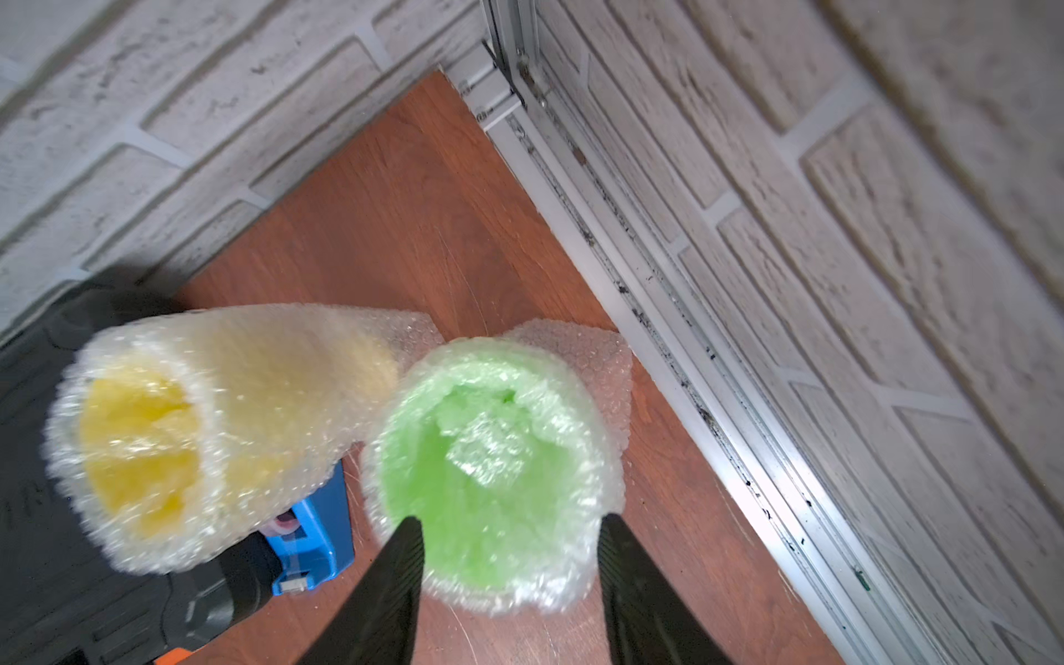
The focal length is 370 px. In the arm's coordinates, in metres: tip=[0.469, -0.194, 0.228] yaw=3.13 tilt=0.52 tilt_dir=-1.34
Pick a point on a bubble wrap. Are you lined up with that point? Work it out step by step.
Bubble wrap: at (208, 414)
Spot straight below the gripper: (550, 403)
Offset right in the picture ≈ -0.132 m
Offset up in the picture ≈ 0.019 m (as if seen from straight overhead; perspective puts the point's pixel below the landing spot)
Picture right, in the arm's axes = (cos(yaw), sin(yaw)) = (cos(3.13), sin(3.13)) = (-1.000, 0.012)
Picture up, in the arm's axes = (-sin(yaw), cos(yaw)) = (-0.012, -1.000)
Move = offset right · picture right + offset up · picture up = -0.132 · (-1.000, 0.012) + 0.019 · (-0.012, -1.000) = (0.132, -0.021) m
New position = tip + move = (0.469, -0.194) + (0.132, -0.021) = (0.601, -0.215) m
Length of the move = √(0.132² + (-0.021)²) = 0.134 m
Lined up (within 0.02 m)? 0.134 ≥ 0.02, so no
